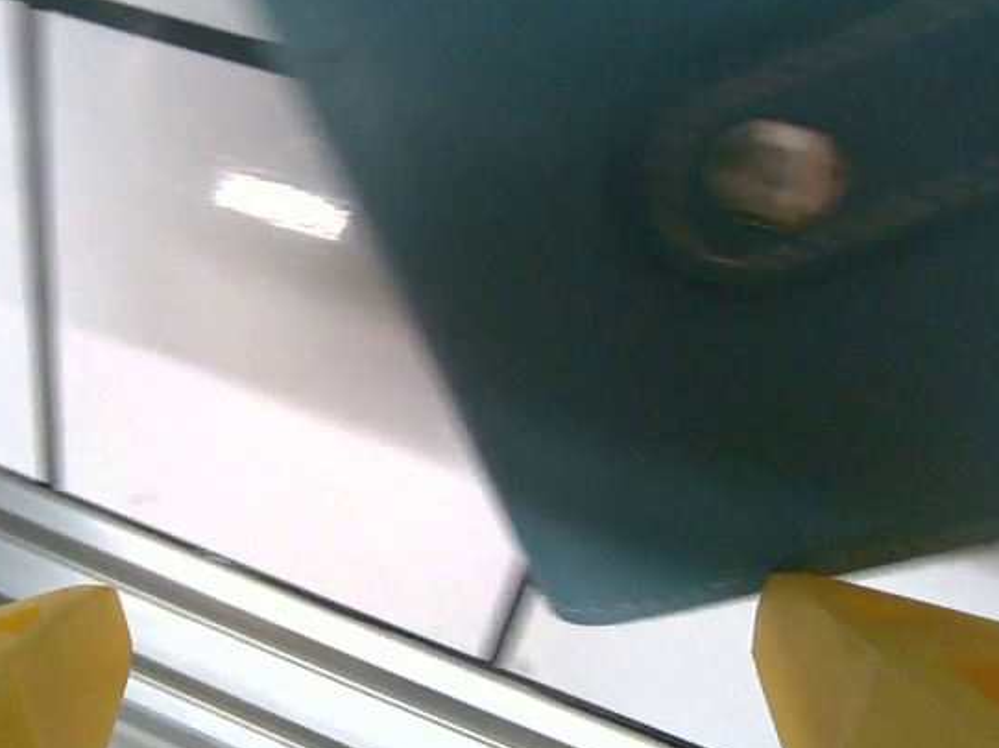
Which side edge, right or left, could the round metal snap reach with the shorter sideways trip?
Right.

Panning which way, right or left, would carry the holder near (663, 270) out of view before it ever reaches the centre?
Left.

